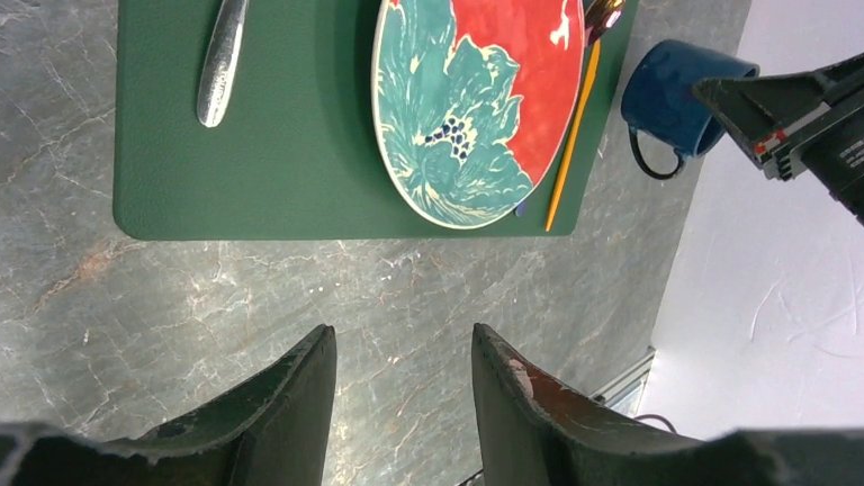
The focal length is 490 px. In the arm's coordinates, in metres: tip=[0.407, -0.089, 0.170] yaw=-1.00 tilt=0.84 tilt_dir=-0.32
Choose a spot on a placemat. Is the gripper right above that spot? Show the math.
Placemat: pixel (276, 177)
Going straight down, the gripper lands at: (209, 221)
Error right in the image: about 0.041 m
Error up in the image: about 0.018 m
Image right, in the arm's axes = (cos(yaw), sin(yaw)) = (cos(-1.00), sin(-1.00)) = (0.540, -0.841)
Image up, in the arm's axes = (-sin(yaw), cos(yaw)) = (0.841, 0.540)
Move = error right * image right + error up * image up = 0.041 * (0.540, -0.841) + 0.018 * (0.841, 0.540) = (0.037, -0.025) m
Goal = tip + move = (0.407, -0.089) + (0.037, -0.025) = (0.444, -0.114) m
Distance to move = sqrt(0.037^2 + (-0.025)^2) = 0.045 m
Lined up (within 0.02 m)? 0.045 >= 0.02, so no
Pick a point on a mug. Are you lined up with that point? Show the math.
Mug: pixel (664, 111)
Going straight down, the gripper lands at: (209, 221)
Error right in the image: about 0.402 m
Error up in the image: about 0.037 m
Image right, in the arm's axes = (cos(yaw), sin(yaw)) = (cos(-1.00), sin(-1.00)) = (0.540, -0.841)
Image up, in the arm's axes = (-sin(yaw), cos(yaw)) = (0.841, 0.540)
Move = error right * image right + error up * image up = 0.402 * (0.540, -0.841) + 0.037 * (0.841, 0.540) = (0.248, -0.318) m
Goal = tip + move = (0.407, -0.089) + (0.248, -0.318) = (0.655, -0.407) m
Distance to move = sqrt(0.248^2 + (-0.318)^2) = 0.403 m
Lined up (within 0.02 m)? 0.403 >= 0.02, so no
